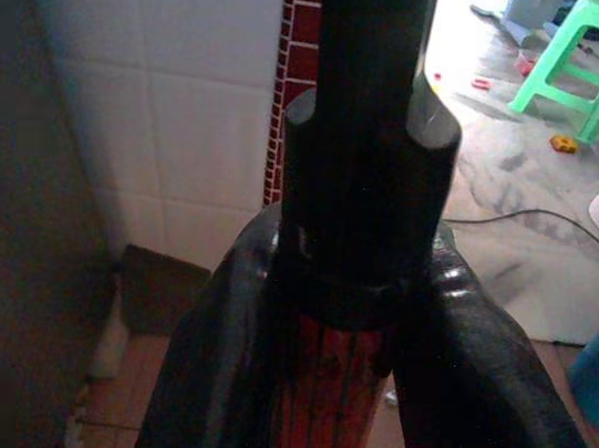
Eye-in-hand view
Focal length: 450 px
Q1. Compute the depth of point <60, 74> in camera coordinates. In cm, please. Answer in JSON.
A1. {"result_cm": 60}

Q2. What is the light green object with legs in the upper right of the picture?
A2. A plastic stool

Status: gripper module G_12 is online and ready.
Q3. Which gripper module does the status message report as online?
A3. G_12

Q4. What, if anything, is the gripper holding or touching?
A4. The gripper appears to be holding a dark upright cylindrical object with a red lower part.

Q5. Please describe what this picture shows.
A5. A black gripper is positioned around a dark upright cylindrical object with a red lower part, beside a white tiled wall, with a green stool and small colourful items on the floor in the background.

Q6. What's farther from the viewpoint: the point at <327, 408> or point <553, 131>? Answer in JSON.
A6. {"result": "point <553, 131>"}

